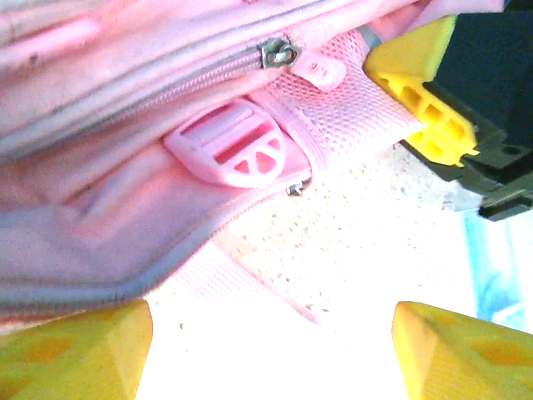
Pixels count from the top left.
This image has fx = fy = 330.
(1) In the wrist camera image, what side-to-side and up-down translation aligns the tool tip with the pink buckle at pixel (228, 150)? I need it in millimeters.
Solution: I'd say 14 millimeters to the left and 40 millimeters up.
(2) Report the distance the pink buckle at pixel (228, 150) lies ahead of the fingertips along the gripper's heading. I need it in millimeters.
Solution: Close to 30 millimeters.
